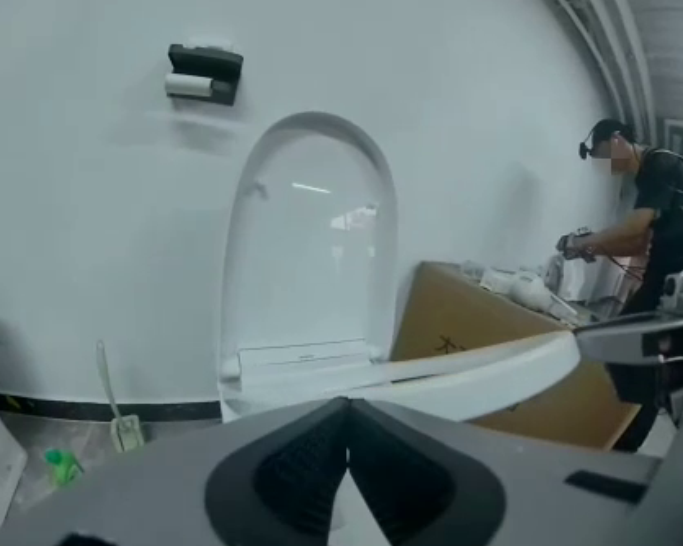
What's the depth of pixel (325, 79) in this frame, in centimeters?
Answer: The depth is 58.6 cm.
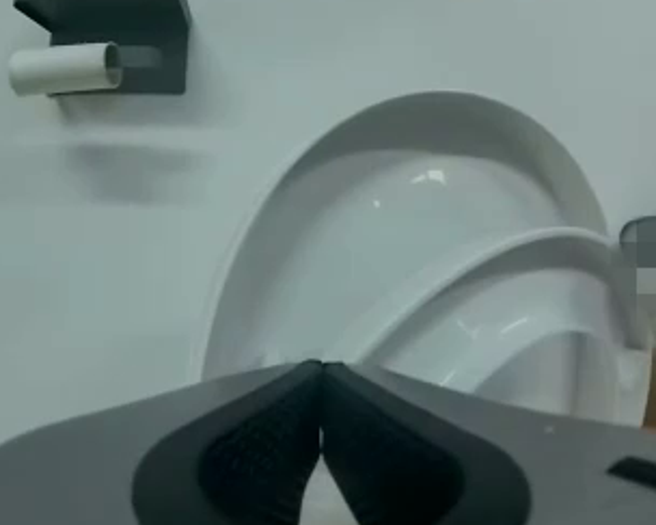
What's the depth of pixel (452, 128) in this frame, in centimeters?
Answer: The depth is 20.0 cm.
